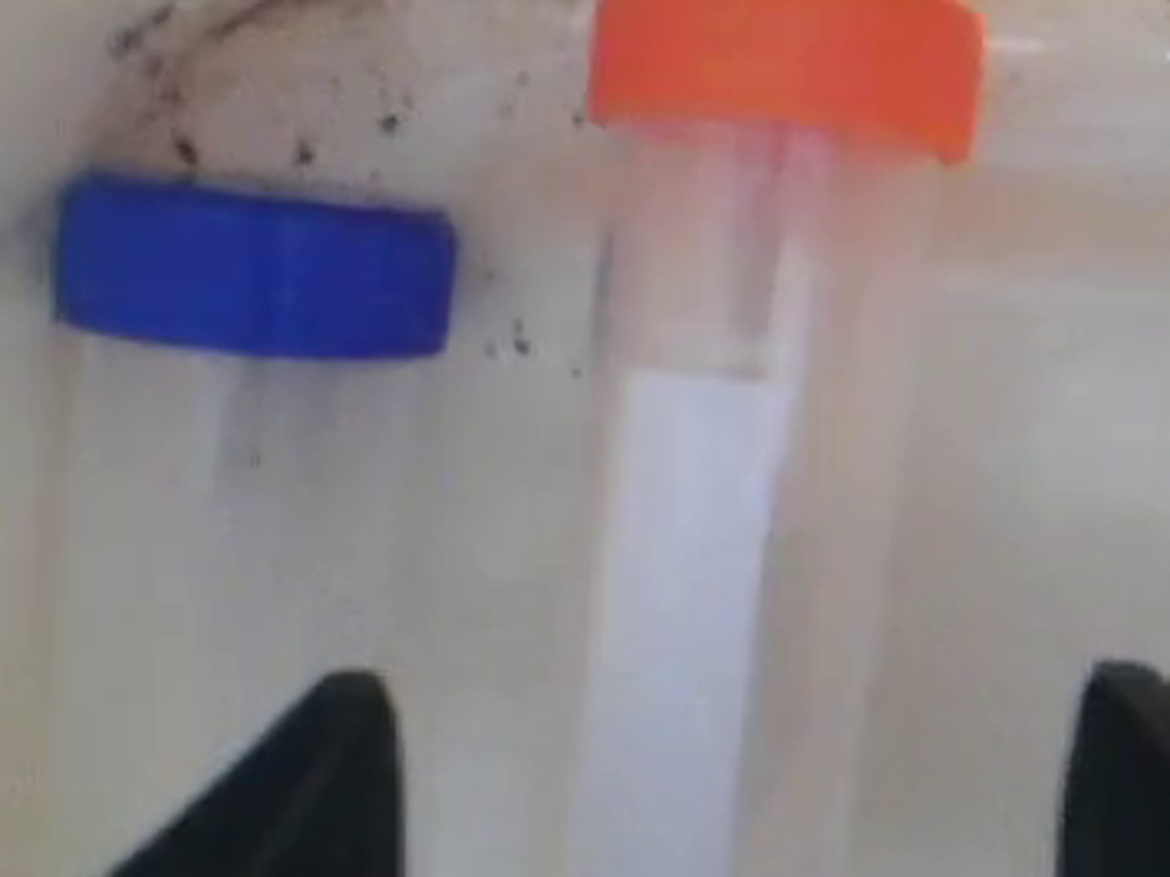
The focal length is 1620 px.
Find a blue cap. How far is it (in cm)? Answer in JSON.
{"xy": [229, 272], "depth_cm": 14.9}
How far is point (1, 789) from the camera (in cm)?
17.4
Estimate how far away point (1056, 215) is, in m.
0.157
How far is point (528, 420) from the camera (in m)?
0.166
